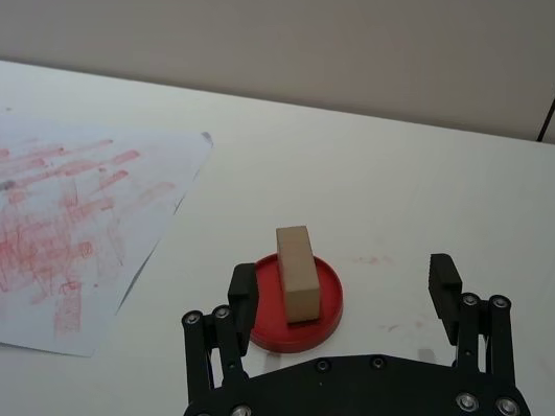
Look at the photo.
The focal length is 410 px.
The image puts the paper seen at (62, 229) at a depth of twenty-eight centimetres.
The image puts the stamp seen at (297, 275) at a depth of twenty-three centimetres.
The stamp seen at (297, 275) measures two centimetres across.
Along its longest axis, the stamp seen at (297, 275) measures six centimetres.
